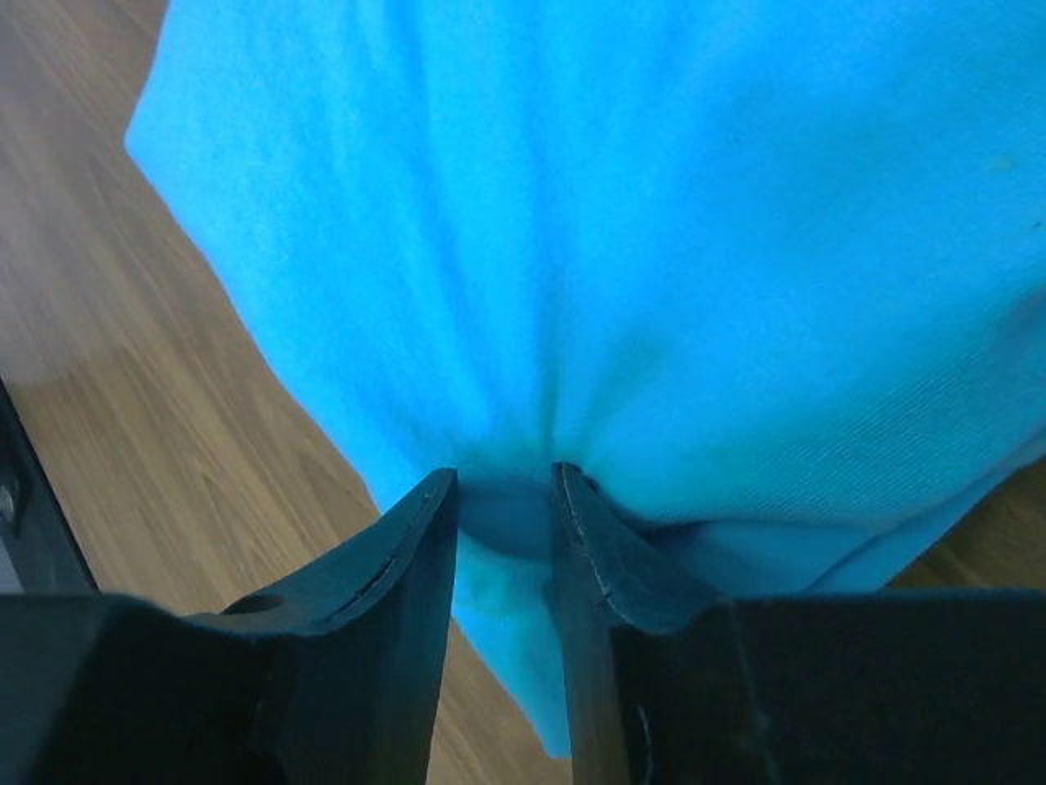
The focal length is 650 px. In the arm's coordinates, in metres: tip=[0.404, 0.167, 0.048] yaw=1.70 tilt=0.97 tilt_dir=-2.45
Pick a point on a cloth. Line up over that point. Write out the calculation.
Cloth: pixel (710, 252)
Going straight down, the gripper lands at: (503, 480)
Offset right in the picture: about 0.050 m
Offset up in the picture: about 0.048 m
Picture right, in the arm's axes = (cos(yaw), sin(yaw)) = (cos(1.70), sin(1.70)) = (-0.129, 0.992)
Picture up, in the arm's axes = (-sin(yaw), cos(yaw)) = (-0.992, -0.129)
Move = offset right * picture right + offset up * picture up = 0.050 * (-0.129, 0.992) + 0.048 * (-0.992, -0.129) = (-0.054, 0.043) m
Target = tip + move = (0.404, 0.167) + (-0.054, 0.043) = (0.350, 0.210) m
Distance to move = sqrt((-0.054)^2 + 0.043^2) = 0.069 m
Already lined up (within 0.02 m)? 0.069 >= 0.02, so no
